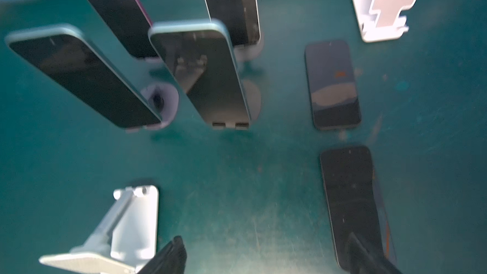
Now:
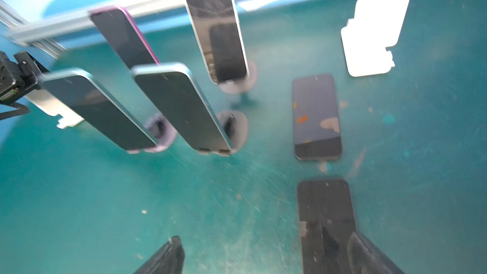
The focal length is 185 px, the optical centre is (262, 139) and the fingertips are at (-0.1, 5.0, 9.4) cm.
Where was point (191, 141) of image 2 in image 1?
[205, 114]
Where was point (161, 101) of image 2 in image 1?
[181, 65]
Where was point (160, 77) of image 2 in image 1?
[187, 37]
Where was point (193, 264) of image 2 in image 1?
[220, 240]
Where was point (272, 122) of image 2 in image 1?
[287, 92]
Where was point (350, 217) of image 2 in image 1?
[373, 180]
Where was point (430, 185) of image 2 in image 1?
[441, 146]
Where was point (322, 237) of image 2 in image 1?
[348, 201]
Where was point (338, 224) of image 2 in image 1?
[362, 188]
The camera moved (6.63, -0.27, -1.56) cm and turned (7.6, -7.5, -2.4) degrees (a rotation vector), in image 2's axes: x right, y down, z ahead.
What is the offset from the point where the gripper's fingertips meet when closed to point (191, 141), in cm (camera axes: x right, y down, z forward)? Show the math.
Match in image 1: (205, 114)
Lens distortion: small
With the camera's turn undone = (205, 114) rotated by (-7.6, 7.5, 2.4) degrees = (232, 137)
Parallax in x = 232 - 191 = 41 px
Pixels from centre = 232 - 262 = -30 px
Depth = (focal length * move right - pixels from centre * move ahead) / parallax = (185 * 6.63 - (-30) * (-1.56)) / 41 = (1226.55 - 46.8) / 41 = 1179.75 / 41 = 28.8 cm
Right of the camera = (x - centre x) * depth / focal length = (191 - 262) * 28.8 / 185 = -11.1 cm
Down from the camera = (y - centre y) * depth / focal length = (141 - 139) * 28.8 / 185 = 0.3 cm
Offset = (right, down, depth) - fingertips = (-11.1, 0.3, 28.8) - (-0.1, 5.0, 9.4) = (-11.0, -4.7, 19.4) cm
Between the fingers? no
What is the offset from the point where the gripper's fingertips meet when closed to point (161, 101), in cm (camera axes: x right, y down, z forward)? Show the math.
Match in image 1: (181, 65)
Lens distortion: small
With the camera's turn undone = (181, 65) rotated by (-7.6, 7.5, 2.4) degrees = (214, 92)
Parallax in x = 214 - 161 = 53 px
Pixels from centre = 214 - 262 = -48 px
Depth = (focal length * move right - pixels from centre * move ahead) / parallax = (185 * 6.63 - (-48) * (-1.56)) / 53 = (1226.55 - 74.88) / 53 = 1151.67 / 53 = 21.7 cm
Right of the camera ~ -12.0 cm
Down from the camera ~ -4.3 cm
Offset = (right, down, depth) - fingertips = (-12.0, -4.3, 21.7) - (-0.1, 5.0, 9.4) = (-11.9, -9.3, 12.3) cm
Between the fingers? no
